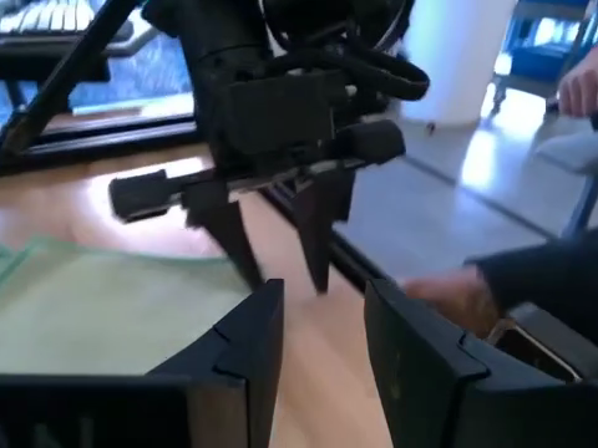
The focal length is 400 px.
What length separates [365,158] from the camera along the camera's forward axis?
26.1cm

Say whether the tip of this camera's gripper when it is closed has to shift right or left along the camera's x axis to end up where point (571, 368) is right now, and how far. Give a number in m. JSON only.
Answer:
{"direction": "right", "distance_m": 0.118}

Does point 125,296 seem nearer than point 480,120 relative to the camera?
Yes

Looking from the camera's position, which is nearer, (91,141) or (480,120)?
(91,141)

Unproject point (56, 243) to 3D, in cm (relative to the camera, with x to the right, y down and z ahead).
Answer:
(-19.9, 1.6, 32.4)

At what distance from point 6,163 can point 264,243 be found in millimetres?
289

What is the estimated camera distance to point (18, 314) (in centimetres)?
25.9

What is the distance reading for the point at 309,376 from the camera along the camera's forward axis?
23.5 cm

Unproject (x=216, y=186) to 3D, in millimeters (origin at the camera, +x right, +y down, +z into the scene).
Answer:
(-49, -22, 236)

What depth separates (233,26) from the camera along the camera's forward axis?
24.3 centimetres

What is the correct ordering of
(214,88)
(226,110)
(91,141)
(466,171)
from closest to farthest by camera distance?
(226,110), (214,88), (91,141), (466,171)

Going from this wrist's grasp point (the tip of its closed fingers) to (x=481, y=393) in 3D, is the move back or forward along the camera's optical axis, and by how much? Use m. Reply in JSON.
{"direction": "back", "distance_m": 0.057}

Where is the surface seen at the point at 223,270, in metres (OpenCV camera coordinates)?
(-0.058, 0.036, 0.310)

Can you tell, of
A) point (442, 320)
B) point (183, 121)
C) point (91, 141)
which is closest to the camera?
point (442, 320)

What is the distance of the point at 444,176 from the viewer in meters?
2.262

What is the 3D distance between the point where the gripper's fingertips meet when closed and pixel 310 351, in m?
0.153

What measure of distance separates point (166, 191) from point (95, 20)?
25.8cm

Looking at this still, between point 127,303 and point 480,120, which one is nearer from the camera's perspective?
point 127,303

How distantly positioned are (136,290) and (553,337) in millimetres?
257

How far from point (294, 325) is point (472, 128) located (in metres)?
3.047

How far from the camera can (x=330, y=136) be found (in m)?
0.210

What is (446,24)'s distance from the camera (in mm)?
2483

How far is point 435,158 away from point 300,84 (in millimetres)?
2423

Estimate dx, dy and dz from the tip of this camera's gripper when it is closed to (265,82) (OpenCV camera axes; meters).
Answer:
(-0.024, -0.089, 0.088)

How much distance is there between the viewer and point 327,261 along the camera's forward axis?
267 millimetres

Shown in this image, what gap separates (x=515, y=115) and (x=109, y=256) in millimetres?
3296

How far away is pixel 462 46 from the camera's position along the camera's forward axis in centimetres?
253.4
